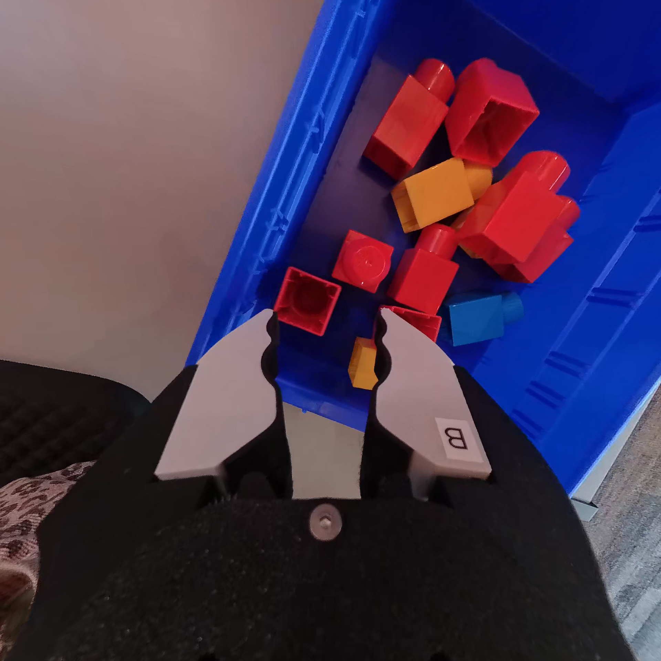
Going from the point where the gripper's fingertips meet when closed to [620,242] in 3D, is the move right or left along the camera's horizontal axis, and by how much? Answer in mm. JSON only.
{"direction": "right", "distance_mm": 182}

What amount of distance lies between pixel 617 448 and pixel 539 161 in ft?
0.960

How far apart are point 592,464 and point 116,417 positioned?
0.314 metres

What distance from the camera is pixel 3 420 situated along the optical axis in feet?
0.688

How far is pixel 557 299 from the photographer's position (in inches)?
7.66

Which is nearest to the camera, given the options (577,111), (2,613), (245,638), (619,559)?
(245,638)

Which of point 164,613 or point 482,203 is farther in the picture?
point 482,203

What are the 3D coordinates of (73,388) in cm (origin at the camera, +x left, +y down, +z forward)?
(19.8, 4.5, 21.3)

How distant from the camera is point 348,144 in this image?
192mm

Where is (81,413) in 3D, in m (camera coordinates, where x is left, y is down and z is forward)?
(0.191, 0.064, 0.213)

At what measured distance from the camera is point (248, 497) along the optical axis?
56mm

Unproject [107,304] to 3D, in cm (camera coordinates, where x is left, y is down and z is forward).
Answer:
(17.0, -2.0, 21.1)

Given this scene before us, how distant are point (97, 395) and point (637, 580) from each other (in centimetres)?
232.2

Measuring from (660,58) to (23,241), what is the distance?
42.4 centimetres

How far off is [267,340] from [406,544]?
0.074m

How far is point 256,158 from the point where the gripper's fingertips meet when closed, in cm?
13.1

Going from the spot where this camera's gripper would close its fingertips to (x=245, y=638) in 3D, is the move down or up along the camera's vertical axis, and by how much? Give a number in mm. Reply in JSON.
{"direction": "down", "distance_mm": 51}

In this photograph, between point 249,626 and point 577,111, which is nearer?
point 249,626

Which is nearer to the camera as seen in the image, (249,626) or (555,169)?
(249,626)

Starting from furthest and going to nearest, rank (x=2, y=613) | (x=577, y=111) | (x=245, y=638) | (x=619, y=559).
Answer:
1. (x=619, y=559)
2. (x=577, y=111)
3. (x=2, y=613)
4. (x=245, y=638)

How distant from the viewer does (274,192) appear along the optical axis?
0.117 meters

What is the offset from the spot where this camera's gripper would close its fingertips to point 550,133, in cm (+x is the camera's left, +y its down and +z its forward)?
(-15.9, -13.2, 5.4)

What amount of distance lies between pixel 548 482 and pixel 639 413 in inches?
12.58

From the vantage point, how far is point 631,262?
0.163m

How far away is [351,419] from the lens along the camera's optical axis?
0.635ft

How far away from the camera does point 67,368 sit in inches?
8.74

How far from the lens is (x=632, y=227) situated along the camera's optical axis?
0.555ft
